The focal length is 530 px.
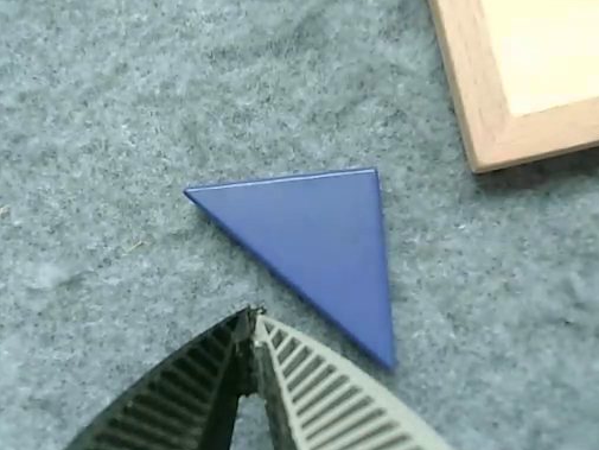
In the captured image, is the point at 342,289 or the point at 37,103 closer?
the point at 342,289

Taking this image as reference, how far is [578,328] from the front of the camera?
4.76 inches

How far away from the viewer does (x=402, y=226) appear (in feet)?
0.425

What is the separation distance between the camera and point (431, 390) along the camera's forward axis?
123mm

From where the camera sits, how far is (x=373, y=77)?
0.440ft

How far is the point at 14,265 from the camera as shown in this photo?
0.467 ft

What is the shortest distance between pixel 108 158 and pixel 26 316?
4.7 cm

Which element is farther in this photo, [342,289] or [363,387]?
[342,289]

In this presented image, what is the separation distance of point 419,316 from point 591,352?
3.7 cm

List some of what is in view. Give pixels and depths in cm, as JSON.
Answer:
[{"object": "dark blue triangle", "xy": [313, 239], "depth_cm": 12.3}]

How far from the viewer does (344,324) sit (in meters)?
0.120

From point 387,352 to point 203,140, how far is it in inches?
2.74

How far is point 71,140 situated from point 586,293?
0.133 meters

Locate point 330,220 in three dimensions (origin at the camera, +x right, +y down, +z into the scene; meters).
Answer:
(0.007, -0.001, 0.123)

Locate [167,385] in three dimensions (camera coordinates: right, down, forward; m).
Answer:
(-0.025, 0.030, 0.099)

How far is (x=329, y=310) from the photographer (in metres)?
0.121

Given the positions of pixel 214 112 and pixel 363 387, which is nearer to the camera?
pixel 363 387

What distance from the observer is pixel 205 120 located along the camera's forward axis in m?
0.139
